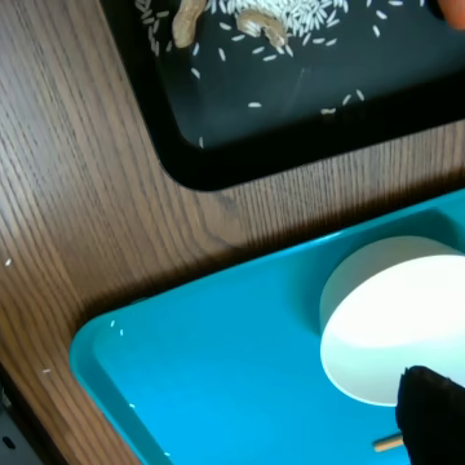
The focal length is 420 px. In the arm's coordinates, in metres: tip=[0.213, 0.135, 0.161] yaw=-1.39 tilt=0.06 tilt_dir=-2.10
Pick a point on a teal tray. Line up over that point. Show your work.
Teal tray: at (196, 368)
Spot straight below the gripper: (187, 165)
Offset right in the image: about 0.008 m
Offset up in the image: about -0.174 m
Image right, in the arm's axes = (cos(yaw), sin(yaw)) = (cos(-1.39), sin(-1.39)) = (0.180, -0.984)
Image up, in the arm's axes = (-sin(yaw), cos(yaw)) = (0.984, 0.180)
Move = offset right * image right + offset up * image up = 0.008 * (0.180, -0.984) + (-0.174) * (0.984, 0.180) = (-0.170, -0.039) m
Goal = tip + move = (0.213, 0.135) + (-0.170, -0.039) = (0.043, 0.096) m
Length of the move = sqrt((-0.170)^2 + (-0.039)^2) = 0.174 m
Lined up already (within 0.02 m)? 0.174 >= 0.02, so no
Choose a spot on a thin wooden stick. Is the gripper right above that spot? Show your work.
Thin wooden stick: at (384, 444)
Spot straight below the gripper: (187, 165)
Offset right in the image: about 0.178 m
Offset up in the image: about -0.269 m
Image right, in the arm's axes = (cos(yaw), sin(yaw)) = (cos(-1.39), sin(-1.39)) = (0.180, -0.984)
Image up, in the arm's axes = (-sin(yaw), cos(yaw)) = (0.984, 0.180)
Move = offset right * image right + offset up * image up = 0.178 * (0.180, -0.984) + (-0.269) * (0.984, 0.180) = (-0.233, -0.224) m
Goal = tip + move = (0.213, 0.135) + (-0.233, -0.224) = (-0.020, -0.089) m
Length of the move = sqrt((-0.233)^2 + (-0.224)^2) = 0.323 m
Lined up (within 0.02 m)? 0.323 >= 0.02, so no
